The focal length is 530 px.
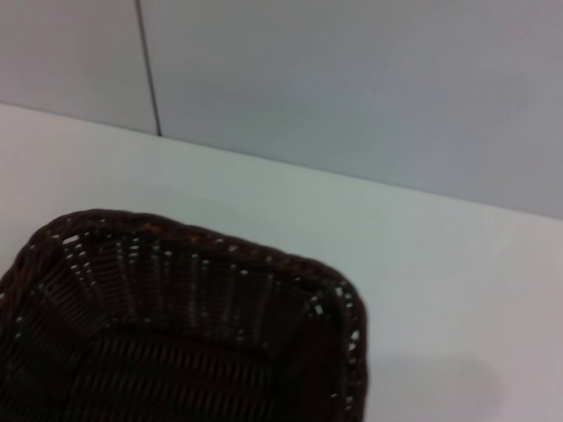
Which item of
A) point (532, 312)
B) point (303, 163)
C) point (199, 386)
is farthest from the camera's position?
point (303, 163)

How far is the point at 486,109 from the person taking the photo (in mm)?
404

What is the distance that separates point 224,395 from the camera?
37.1 centimetres

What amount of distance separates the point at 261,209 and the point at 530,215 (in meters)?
0.243

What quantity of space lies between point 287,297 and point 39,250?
153mm

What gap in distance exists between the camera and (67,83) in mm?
477

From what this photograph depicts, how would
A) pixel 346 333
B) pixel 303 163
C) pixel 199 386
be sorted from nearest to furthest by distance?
pixel 346 333, pixel 199 386, pixel 303 163

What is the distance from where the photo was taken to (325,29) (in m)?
0.379

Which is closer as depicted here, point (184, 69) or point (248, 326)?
point (248, 326)

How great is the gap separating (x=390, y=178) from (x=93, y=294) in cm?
27.5

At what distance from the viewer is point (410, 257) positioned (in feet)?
1.478

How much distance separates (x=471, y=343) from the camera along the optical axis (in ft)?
1.337

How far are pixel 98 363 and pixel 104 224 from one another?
0.364 ft

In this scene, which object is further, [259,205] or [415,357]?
[259,205]

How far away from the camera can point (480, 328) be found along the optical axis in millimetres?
416

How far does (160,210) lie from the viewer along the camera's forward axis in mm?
458

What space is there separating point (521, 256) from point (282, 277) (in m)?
0.242

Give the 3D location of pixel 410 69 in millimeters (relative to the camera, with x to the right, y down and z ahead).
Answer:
(89, -105, 390)

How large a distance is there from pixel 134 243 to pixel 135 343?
0.296 feet

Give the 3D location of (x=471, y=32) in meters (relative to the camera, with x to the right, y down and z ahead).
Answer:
(0.122, -0.119, 0.357)

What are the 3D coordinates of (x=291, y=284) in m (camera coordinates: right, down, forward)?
(0.003, 0.045, 0.331)

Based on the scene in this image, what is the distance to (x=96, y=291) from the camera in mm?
369

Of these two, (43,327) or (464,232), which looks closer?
(43,327)
